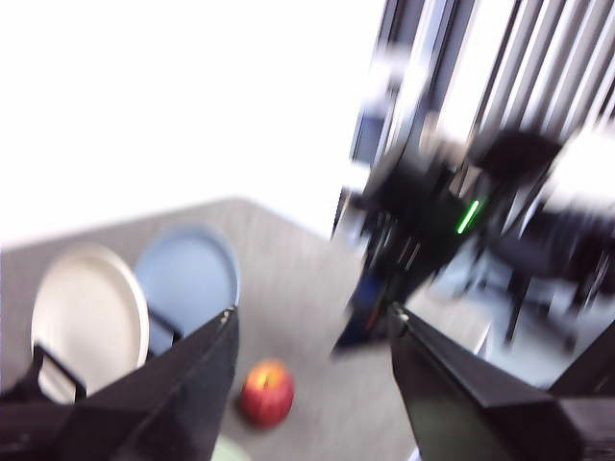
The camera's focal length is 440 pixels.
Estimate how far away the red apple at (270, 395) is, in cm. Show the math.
Real span ≈ 7.1 cm
Opposite edges: (243, 383), (291, 404)
Span in the image = √((291 - 243)² + (404 - 383)²) = 52 px
Depth = focal length × real span / span in the image = 440 × 7.1 / 52 = 60.1 cm
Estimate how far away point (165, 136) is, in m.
1.019
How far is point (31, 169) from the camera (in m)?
0.816
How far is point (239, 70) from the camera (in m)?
1.107
